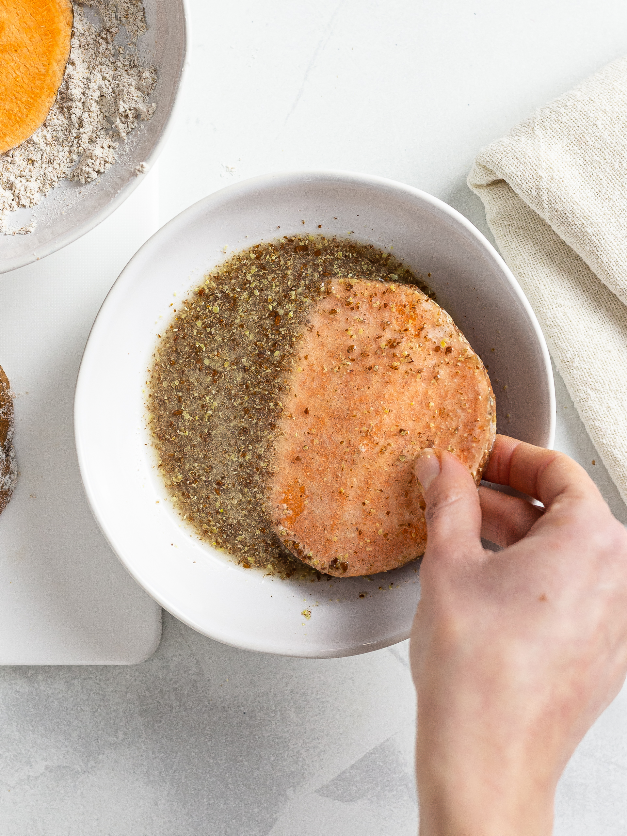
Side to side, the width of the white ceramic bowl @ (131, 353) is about 16.7 centimetres.
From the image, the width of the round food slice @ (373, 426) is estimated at 7.1 centimetres.
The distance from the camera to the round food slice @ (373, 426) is 29.7 centimetres.
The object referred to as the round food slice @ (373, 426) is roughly 10.1 centimetres long.
